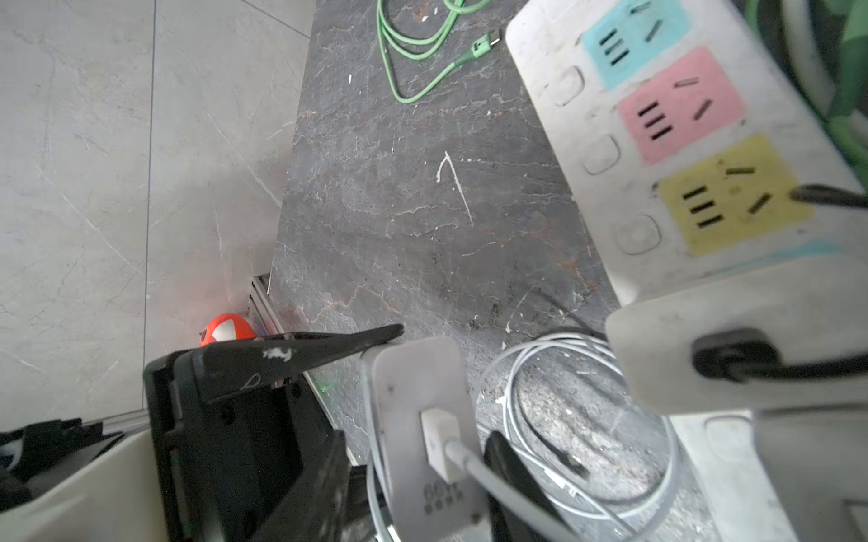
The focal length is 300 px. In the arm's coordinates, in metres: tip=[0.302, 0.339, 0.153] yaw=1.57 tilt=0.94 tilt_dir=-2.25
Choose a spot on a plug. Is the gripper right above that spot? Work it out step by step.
Plug: at (441, 427)
Going straight down, the gripper lands at: (573, 367)
Offset right in the image: about 0.015 m, ignoring height (the point only appears left of the landing spot because of the viewpoint)
Offset up in the image: about 0.010 m, ignoring height (the point only appears below the landing spot because of the viewpoint)
Image right, in the arm's axes = (cos(yaw), sin(yaw)) = (cos(1.57), sin(1.57)) = (0.001, 1.000)
Image up, in the arm's axes = (-sin(yaw), cos(yaw)) = (-1.000, 0.001)
Move = offset right * image right + offset up * image up = 0.015 * (0.001, 1.000) + 0.010 * (-1.000, 0.001) = (-0.010, 0.015) m
Goal = tip + move = (0.302, 0.339) + (-0.010, 0.015) = (0.292, 0.354) m
Distance to move = sqrt((-0.010)^2 + 0.015^2) = 0.018 m
Lined up (within 0.02 m)? 0.018 < 0.02, so yes
